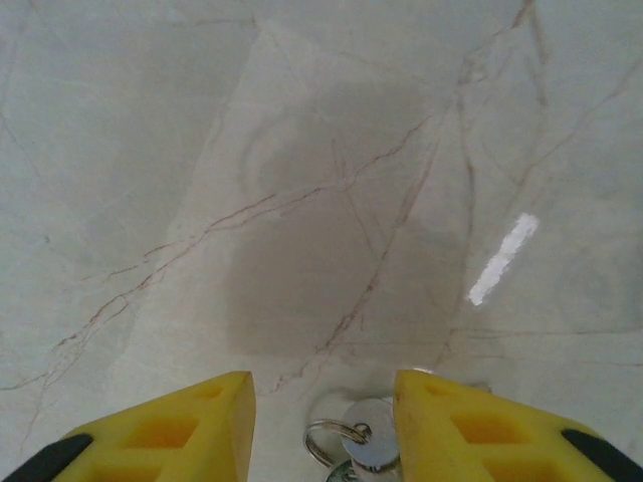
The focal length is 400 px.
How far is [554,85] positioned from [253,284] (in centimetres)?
8.2

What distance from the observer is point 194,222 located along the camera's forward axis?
99 millimetres

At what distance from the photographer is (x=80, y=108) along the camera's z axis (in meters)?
0.09

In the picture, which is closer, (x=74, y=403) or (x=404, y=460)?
(x=404, y=460)

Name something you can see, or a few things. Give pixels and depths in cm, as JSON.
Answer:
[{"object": "key", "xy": [371, 448], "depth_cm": 10.7}, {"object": "pale marbled table", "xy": [302, 151], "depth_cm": 9.2}]

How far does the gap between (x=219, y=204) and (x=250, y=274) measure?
0.063ft

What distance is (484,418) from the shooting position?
71 mm

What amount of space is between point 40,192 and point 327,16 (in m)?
0.08

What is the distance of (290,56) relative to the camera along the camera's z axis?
0.285 feet

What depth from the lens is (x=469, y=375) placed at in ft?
0.34

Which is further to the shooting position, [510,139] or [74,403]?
[74,403]

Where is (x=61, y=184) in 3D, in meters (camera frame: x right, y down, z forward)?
(-0.065, -0.015, 0.100)

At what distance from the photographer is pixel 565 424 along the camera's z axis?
65mm

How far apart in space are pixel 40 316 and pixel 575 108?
0.14m

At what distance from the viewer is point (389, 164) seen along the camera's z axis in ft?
0.30

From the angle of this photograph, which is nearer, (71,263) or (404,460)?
(404,460)

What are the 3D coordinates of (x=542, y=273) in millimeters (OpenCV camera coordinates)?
(54, 7, 94)

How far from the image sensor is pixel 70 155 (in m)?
0.10
